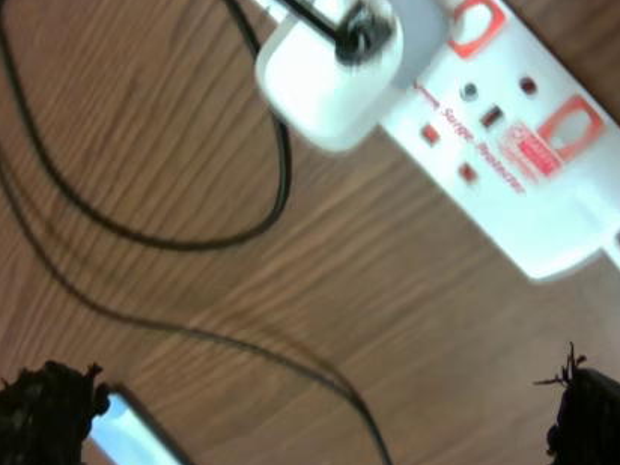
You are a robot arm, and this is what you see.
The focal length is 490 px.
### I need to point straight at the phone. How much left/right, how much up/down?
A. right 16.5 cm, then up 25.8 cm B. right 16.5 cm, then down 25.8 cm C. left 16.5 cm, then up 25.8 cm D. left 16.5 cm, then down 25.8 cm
D

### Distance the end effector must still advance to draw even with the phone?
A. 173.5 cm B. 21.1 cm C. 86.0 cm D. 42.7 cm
B

